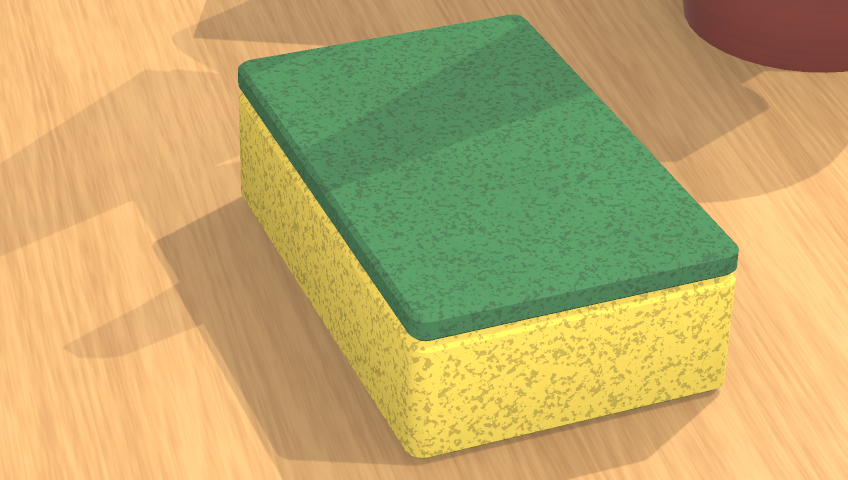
Operator: Using depth, how far is the point at (647, 126) from the sponge at pixel (482, 233)?
Robot: Roughly 4.6 in
Operator: How much distance lies between the point at (82, 395) and the point at (434, 19), point to point?
Robot: Roughly 7.1 in
Operator: i need the depth for the sponge at pixel (482, 233)
Robot: Roughly 18.3 in
